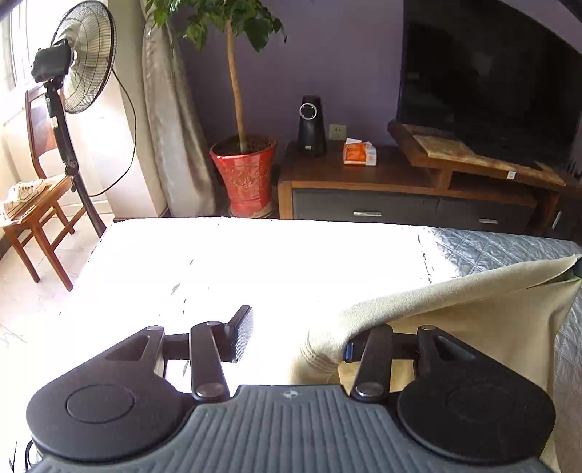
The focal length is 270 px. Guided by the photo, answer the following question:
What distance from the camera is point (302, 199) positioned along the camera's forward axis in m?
0.967

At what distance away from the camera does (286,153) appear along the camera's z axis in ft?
3.479

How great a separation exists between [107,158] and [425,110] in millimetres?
1266

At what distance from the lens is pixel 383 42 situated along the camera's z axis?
2.463 ft

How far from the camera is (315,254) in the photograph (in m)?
0.452

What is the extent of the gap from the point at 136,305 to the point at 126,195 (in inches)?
33.80

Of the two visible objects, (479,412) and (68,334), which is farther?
(68,334)

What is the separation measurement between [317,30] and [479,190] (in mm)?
858

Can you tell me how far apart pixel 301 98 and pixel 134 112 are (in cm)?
64.7

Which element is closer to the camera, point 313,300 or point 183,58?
point 313,300

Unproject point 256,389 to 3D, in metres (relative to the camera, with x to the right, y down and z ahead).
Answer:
(-0.008, 0.035, 0.060)

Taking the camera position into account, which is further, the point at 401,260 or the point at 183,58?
the point at 183,58

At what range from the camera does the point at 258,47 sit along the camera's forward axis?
588 millimetres

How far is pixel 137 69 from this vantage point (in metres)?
0.734

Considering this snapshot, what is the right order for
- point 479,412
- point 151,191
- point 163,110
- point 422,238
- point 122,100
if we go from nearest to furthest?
point 479,412 < point 422,238 < point 122,100 < point 163,110 < point 151,191

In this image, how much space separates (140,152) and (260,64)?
1.895ft

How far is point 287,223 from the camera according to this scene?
0.516 m

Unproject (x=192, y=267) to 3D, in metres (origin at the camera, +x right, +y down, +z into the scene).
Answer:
(-0.166, 0.036, 0.442)

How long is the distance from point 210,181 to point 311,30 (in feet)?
2.418

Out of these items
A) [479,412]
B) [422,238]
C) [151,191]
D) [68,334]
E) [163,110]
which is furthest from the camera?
[151,191]

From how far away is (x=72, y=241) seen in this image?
1177 mm

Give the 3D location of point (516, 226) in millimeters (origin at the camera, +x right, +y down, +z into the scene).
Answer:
(1028, -94, 902)

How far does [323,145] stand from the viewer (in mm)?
1045
